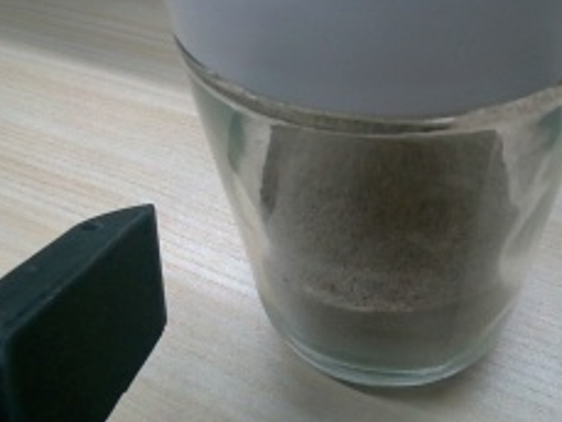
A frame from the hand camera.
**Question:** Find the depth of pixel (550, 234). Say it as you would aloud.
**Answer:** fourteen centimetres

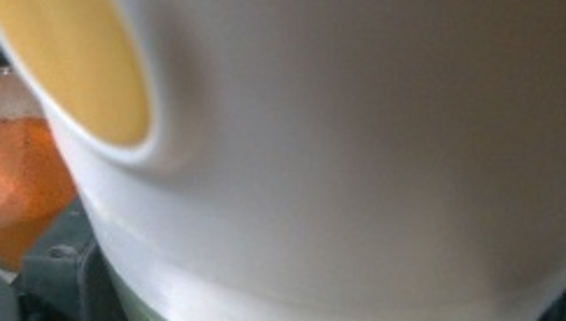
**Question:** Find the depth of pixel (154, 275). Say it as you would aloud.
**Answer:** six centimetres

